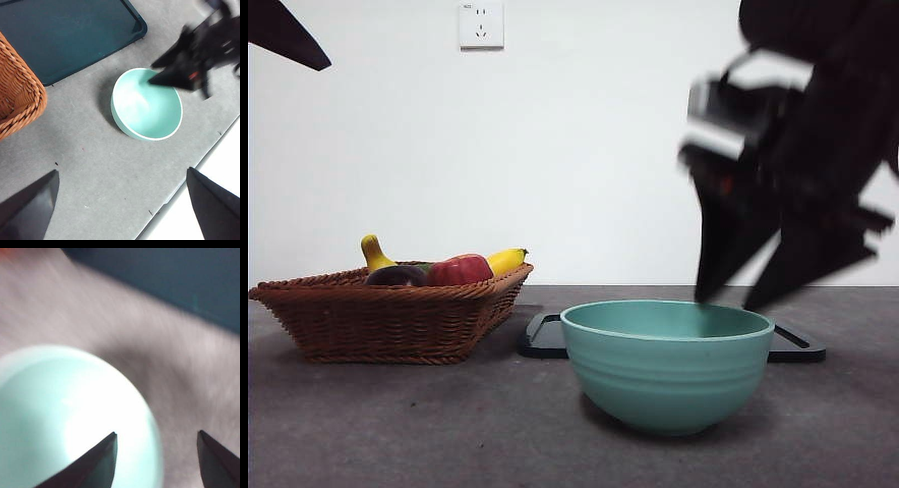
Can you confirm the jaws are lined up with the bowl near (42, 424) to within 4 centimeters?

no

